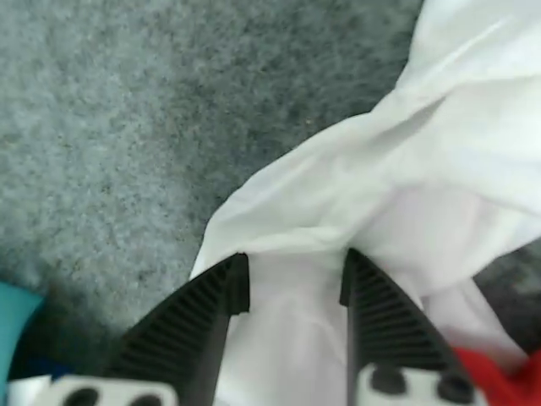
What's the distance from my viewpoint to the point at (x=52, y=183)?
A: 8.3 cm
B: 13.5 cm
C: 22.0 cm
B
What's the distance from my viewpoint to the point at (x=119, y=364)?
A: 15.1 cm
B: 27.9 cm
C: 8.2 cm
C
What's the distance from my viewpoint to the point at (x=383, y=217)?
A: 5.8 cm
B: 12.0 cm
B
What's the distance from my viewpoint to the point at (x=215, y=341)?
A: 9.9 cm
B: 6.8 cm
A
What's the distance from my viewpoint to the point at (x=236, y=247)?
A: 12.7 cm
B: 6.0 cm
A
What's the distance from my viewpoint to the point at (x=128, y=78)?
A: 12.7 cm
B: 8.0 cm
C: 5.1 cm
A
